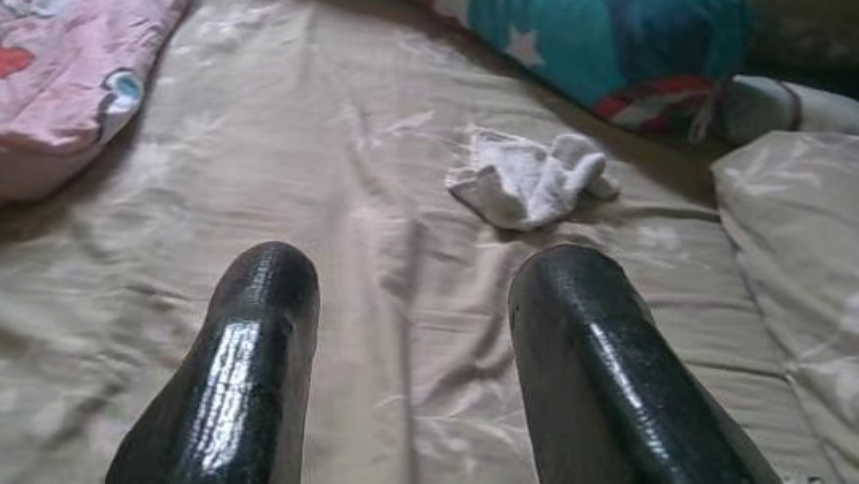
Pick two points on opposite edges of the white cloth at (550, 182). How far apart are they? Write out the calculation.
Physical size ≈ 19.1 cm
Edge pixels: (447, 176), (618, 187)
Size in the image = √((618 − 447)² + (187 − 176)²) = 171 px
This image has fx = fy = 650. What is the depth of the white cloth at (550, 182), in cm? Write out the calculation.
Depth = focal length × physical size / size in the image = 650 × 19.1 / 171 = 72.6 cm
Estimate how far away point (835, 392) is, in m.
0.491
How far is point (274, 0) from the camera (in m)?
0.941
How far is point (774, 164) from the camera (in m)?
0.649
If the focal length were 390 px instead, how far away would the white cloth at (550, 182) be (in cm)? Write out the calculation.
Depth = focal length × physical size / size in the image = 390 × 19.1 / 171 = 43.6 cm
